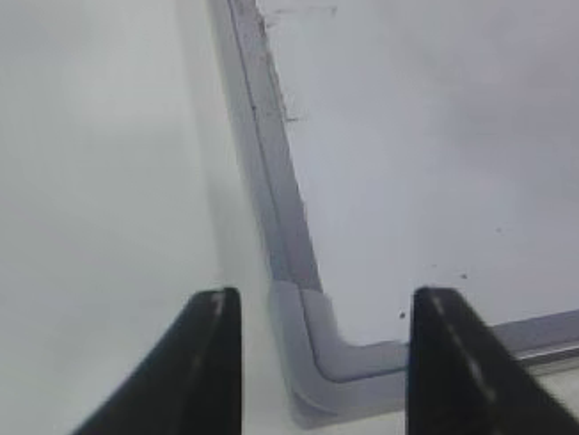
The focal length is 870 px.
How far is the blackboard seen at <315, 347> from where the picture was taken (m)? 0.305 metres
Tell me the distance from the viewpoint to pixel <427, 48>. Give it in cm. 35.9 centimetres
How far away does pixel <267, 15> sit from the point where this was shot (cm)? 36.3 centimetres
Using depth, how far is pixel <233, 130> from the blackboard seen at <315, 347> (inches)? 3.7 inches
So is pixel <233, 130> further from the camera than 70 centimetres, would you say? no
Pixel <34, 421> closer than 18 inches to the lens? yes
